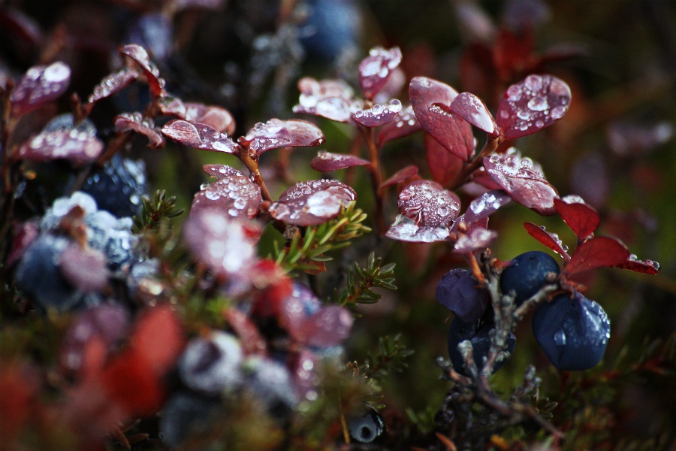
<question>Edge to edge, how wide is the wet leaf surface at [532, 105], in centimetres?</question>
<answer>0.7 centimeters</answer>
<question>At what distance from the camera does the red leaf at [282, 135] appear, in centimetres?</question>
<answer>9.6 centimeters</answer>
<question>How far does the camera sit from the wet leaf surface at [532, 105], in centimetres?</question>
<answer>10.2 centimeters</answer>
